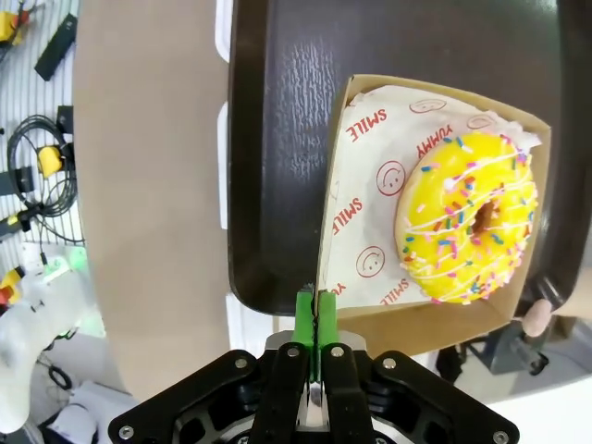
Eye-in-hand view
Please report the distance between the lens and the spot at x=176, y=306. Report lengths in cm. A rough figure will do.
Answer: Its depth is about 51 cm.
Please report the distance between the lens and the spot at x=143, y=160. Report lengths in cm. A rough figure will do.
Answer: Its depth is about 44 cm.
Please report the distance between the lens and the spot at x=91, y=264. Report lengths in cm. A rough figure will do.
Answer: Its depth is about 49 cm.
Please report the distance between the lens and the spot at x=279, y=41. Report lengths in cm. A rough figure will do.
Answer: Its depth is about 37 cm.
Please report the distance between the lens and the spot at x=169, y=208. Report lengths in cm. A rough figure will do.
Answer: Its depth is about 46 cm.
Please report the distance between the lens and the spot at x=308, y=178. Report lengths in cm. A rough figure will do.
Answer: Its depth is about 41 cm.
